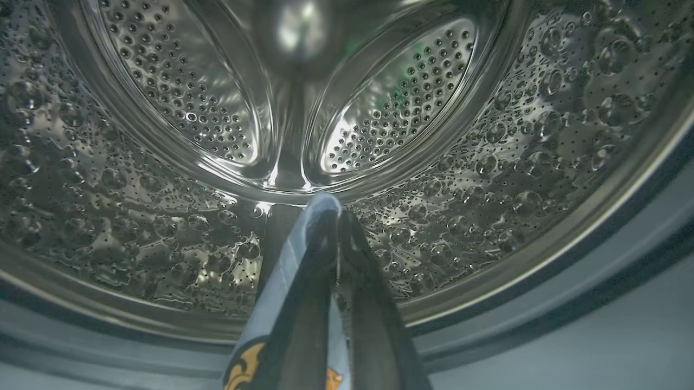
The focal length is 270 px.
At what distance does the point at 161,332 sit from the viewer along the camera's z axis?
19.1 cm

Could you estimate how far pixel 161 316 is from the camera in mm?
198

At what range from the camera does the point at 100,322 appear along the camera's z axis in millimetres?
171

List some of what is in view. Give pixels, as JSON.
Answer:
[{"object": "steel drum", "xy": [163, 190]}]
